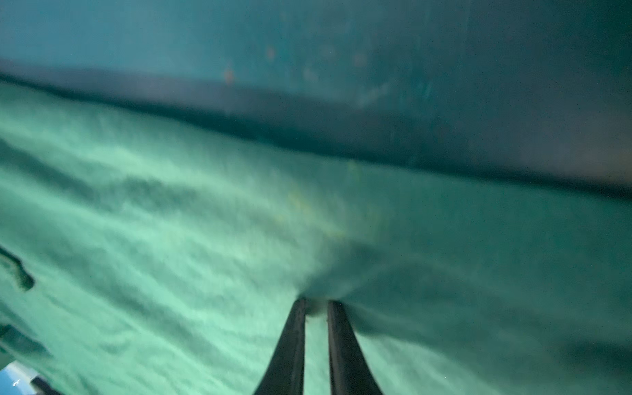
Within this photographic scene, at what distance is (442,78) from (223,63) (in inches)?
2.54

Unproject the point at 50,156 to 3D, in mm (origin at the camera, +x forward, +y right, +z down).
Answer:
(106, -126, -18)

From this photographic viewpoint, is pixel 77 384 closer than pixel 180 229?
No

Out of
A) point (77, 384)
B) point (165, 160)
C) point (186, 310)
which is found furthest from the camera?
point (77, 384)

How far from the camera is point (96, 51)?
0.275 feet

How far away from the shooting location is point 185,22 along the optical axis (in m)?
0.070

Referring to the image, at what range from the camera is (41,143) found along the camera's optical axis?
0.104 m

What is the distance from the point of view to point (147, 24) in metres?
0.075

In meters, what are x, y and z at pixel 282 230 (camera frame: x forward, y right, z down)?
(0.089, -0.013, 0.011)

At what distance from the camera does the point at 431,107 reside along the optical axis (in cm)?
6.0

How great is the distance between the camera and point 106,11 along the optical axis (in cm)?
7.7

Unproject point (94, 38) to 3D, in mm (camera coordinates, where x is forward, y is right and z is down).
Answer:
(83, -84, -56)

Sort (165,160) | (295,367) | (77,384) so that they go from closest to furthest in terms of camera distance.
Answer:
(295,367), (165,160), (77,384)

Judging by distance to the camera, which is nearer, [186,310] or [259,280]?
[259,280]

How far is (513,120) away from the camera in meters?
0.055

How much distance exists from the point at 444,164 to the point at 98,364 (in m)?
0.346

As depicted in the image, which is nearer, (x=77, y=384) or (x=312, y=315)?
(x=312, y=315)

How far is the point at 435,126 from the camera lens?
62mm

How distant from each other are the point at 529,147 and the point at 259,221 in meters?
0.084

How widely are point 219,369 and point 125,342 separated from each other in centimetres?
9.3

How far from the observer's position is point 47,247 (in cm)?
15.1

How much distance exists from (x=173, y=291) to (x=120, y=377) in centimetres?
18.8

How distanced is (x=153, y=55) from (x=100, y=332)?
22.0cm
